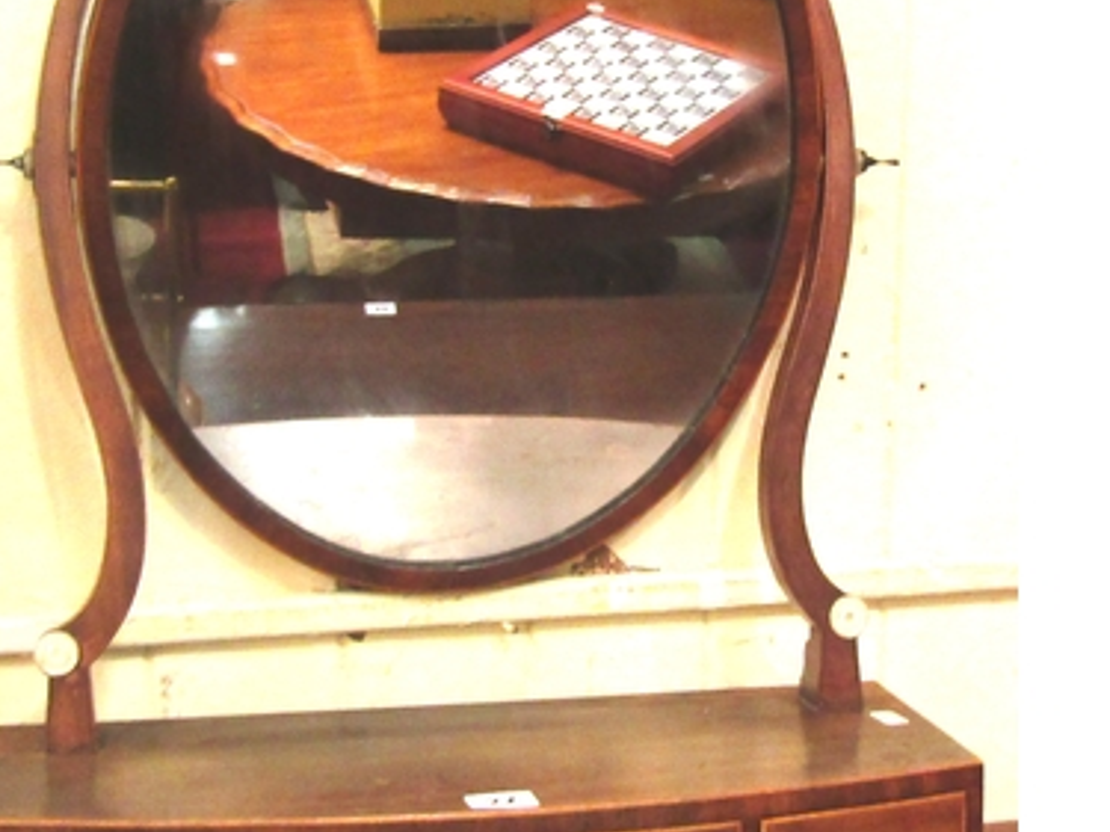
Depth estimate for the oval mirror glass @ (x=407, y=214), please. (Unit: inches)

48

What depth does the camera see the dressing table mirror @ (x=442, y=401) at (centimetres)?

122

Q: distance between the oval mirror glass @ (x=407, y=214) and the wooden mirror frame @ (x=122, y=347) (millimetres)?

142

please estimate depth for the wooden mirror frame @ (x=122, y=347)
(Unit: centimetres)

120

